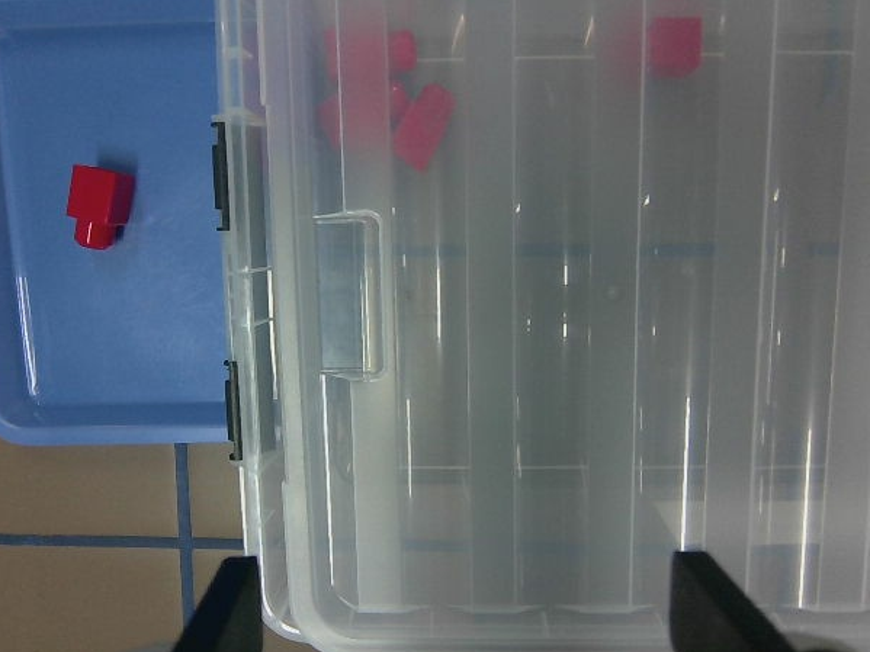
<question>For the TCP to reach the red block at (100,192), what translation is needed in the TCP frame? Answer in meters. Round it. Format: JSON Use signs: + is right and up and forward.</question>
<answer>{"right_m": -0.23, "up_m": 0.11, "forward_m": 0.32}</answer>
